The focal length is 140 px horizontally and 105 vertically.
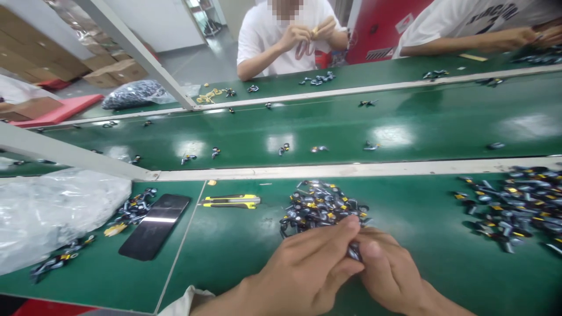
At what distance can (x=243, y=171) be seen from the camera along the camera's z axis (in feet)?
1.235

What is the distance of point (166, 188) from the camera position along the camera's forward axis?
0.384 metres

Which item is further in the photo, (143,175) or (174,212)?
(143,175)

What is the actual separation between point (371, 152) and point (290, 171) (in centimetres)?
176.5

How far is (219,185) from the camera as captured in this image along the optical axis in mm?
359

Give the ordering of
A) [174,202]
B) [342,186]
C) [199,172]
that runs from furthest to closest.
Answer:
[199,172] > [174,202] > [342,186]

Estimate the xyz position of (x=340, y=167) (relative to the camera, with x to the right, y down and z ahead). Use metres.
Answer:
(0.161, 0.025, 0.341)

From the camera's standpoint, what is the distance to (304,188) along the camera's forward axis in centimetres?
31.9

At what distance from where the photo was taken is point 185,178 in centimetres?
39.8

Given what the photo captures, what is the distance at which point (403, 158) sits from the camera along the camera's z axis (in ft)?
5.331

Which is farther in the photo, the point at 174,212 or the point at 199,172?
the point at 199,172

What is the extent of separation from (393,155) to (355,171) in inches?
69.35

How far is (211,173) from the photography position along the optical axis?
1.272ft

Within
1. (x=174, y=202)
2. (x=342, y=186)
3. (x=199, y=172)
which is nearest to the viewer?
(x=342, y=186)

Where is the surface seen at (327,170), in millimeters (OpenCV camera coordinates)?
(127, 35, 339)

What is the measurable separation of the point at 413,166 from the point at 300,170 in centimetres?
26.7

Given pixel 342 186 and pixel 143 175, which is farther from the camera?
pixel 143 175

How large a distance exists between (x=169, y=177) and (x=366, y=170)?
542 mm

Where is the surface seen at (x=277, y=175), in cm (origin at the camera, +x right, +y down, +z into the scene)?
(0.3, 5.2, 35.0)

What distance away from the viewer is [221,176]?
379mm

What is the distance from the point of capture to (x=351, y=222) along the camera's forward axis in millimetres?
146

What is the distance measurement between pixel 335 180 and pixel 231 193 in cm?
25.7

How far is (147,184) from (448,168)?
0.793m
